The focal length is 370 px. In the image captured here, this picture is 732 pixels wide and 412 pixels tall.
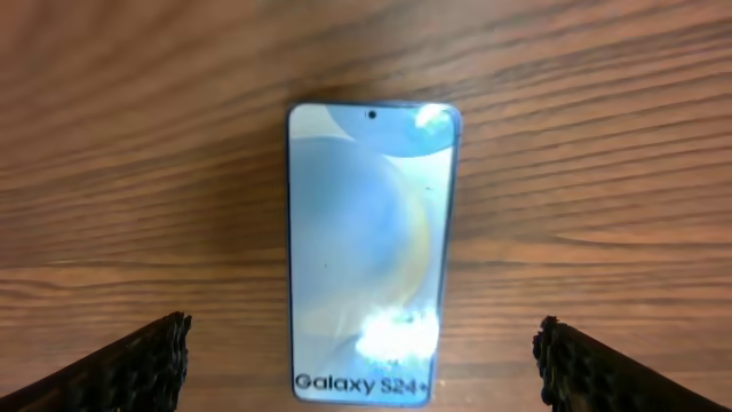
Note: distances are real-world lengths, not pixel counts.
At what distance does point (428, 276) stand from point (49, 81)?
0.19 metres

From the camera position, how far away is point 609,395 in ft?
0.24

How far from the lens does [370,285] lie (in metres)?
0.18

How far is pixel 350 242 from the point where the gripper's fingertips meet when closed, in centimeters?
8.1

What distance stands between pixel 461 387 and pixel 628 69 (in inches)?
7.03

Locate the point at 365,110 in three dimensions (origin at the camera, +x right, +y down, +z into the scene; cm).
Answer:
(-0.1, -4.1, 15.8)

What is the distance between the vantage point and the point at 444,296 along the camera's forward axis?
7.53 inches

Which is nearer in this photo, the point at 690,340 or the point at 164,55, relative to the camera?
the point at 164,55

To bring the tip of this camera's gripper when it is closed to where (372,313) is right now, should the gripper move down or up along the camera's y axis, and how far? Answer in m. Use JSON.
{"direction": "down", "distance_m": 0.019}

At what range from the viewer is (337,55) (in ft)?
0.53

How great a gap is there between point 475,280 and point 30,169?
0.22 m

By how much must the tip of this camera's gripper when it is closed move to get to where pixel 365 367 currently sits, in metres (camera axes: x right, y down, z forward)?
(0.000, 0.050, 0.097)

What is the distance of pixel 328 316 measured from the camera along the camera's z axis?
0.18 meters

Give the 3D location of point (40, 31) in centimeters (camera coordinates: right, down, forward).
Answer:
(-14.1, -7.6, 15.9)

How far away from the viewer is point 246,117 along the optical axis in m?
0.17

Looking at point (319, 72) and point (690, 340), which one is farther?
point (690, 340)

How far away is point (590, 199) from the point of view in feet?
0.58

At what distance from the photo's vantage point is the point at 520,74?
0.16m

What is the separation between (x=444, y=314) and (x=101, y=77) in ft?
0.65

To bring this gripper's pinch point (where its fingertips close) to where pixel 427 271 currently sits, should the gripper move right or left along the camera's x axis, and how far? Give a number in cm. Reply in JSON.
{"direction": "right", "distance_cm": 3.0}

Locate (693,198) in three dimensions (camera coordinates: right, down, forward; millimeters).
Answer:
(157, -4, 176)

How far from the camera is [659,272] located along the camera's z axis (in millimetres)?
187

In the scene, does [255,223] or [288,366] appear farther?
[288,366]

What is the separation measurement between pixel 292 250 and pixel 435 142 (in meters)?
0.08

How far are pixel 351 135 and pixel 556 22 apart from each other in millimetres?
99
